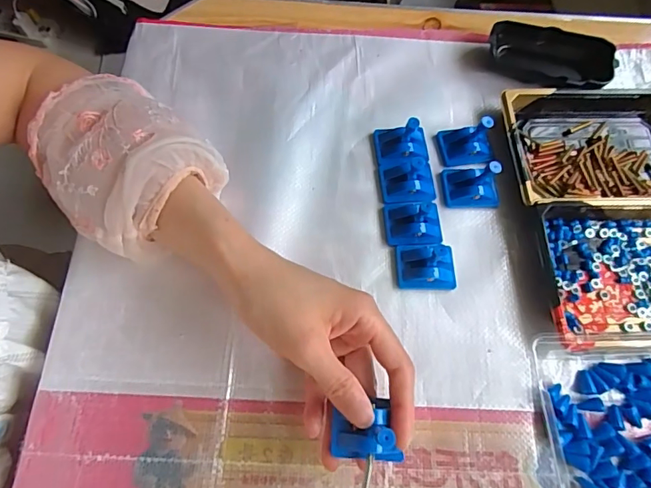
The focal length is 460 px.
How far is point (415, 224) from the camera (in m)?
0.36
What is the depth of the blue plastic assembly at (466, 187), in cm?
37.5
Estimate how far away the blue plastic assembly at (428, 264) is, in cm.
35.6
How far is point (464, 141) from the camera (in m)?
0.37
